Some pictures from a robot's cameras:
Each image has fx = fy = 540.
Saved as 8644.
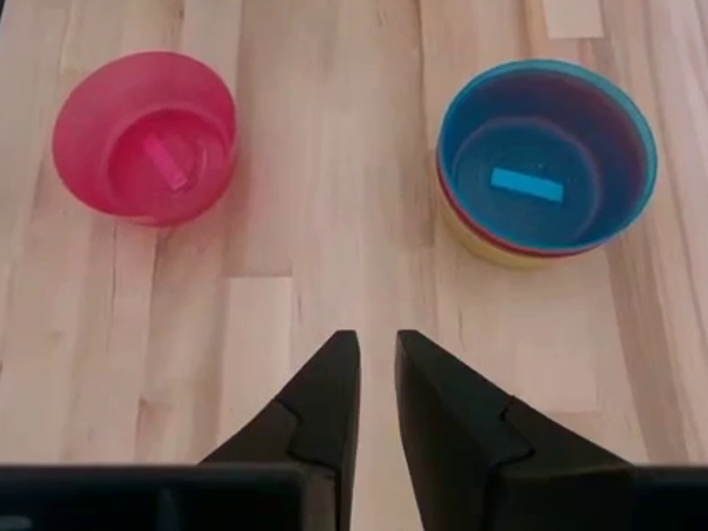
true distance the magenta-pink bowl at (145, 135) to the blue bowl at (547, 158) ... 27.4 cm
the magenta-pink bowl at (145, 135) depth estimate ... 37.6 cm
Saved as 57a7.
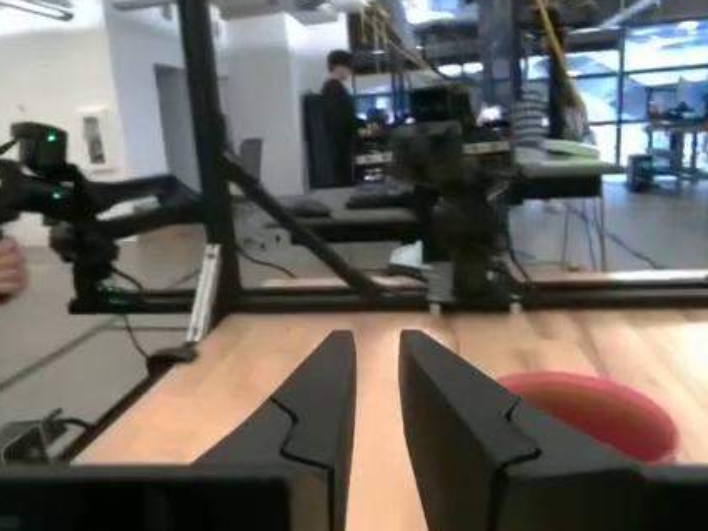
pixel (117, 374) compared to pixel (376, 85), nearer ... pixel (117, 374)
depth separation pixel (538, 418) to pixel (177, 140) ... 581.8 cm
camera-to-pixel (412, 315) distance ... 76.4 cm
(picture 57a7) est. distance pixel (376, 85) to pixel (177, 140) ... 231.8 cm
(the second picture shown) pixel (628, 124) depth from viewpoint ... 502.1 cm
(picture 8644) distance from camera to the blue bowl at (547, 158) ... 35.0 cm
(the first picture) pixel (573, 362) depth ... 33.3 cm
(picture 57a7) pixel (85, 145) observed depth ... 526.6 cm
